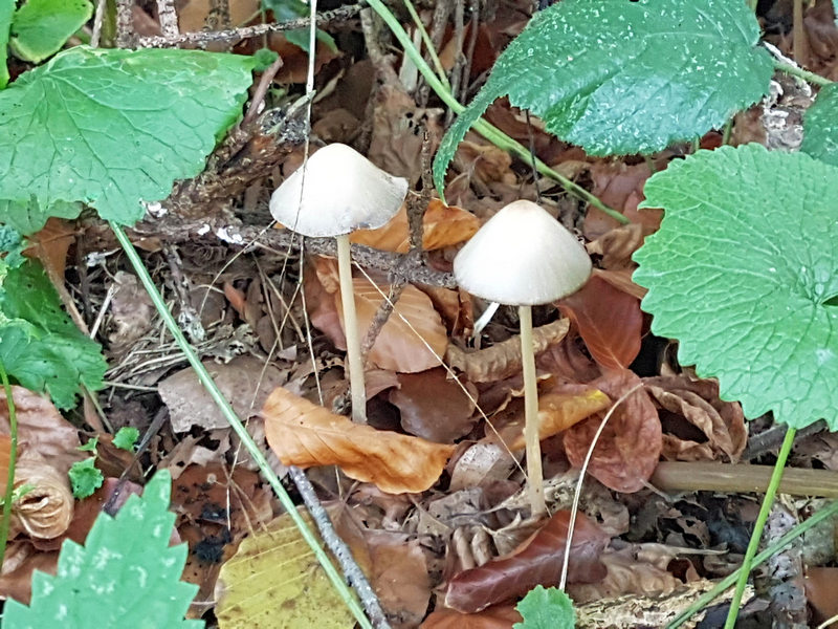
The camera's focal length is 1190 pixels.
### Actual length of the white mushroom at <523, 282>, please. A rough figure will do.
3 in.

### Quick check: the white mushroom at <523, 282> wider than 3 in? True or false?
False.

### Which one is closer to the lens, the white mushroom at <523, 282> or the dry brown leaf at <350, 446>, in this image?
The white mushroom.

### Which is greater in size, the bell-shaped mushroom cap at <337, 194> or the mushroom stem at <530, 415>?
The mushroom stem.

